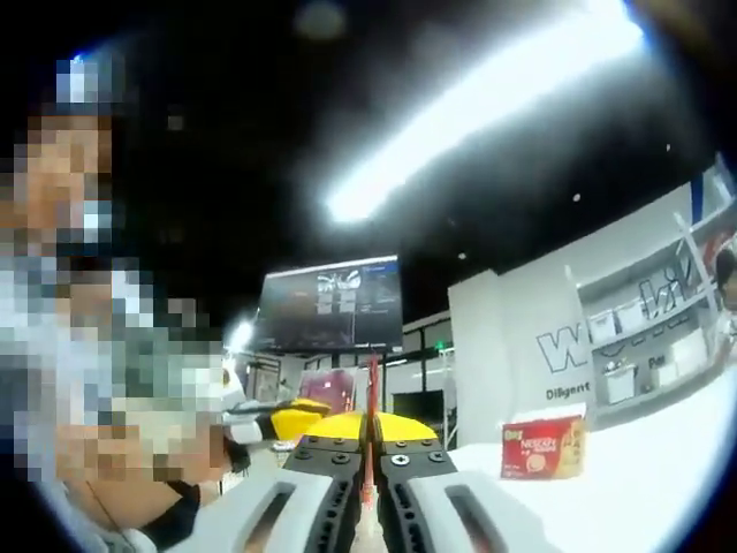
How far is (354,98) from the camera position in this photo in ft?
4.22

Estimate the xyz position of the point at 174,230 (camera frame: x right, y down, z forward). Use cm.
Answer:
(-250.4, -86.5, 229.1)

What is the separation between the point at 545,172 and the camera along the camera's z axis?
161.5 cm

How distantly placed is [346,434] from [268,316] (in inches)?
37.82

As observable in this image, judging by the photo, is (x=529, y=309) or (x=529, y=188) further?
(x=529, y=309)

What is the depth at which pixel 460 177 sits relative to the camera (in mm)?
1880

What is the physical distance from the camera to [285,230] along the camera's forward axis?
2498 mm

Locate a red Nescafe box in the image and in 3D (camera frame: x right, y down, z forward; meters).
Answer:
[541,447], at (0.431, 0.374, 0.412)

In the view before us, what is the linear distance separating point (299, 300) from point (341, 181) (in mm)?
1448

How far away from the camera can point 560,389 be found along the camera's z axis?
6.258 ft

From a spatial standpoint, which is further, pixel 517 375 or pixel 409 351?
pixel 409 351

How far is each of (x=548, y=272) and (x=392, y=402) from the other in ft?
11.44

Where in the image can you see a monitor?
(328, 305)

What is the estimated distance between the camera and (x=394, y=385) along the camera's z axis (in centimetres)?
445.6

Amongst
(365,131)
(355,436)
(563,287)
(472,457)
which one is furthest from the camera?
(563,287)

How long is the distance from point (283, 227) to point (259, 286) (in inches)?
53.07

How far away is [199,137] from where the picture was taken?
1.36 metres

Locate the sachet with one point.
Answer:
(371,386)

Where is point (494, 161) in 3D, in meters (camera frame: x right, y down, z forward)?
(1.077, -1.184, 1.672)

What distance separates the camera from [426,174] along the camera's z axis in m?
1.89
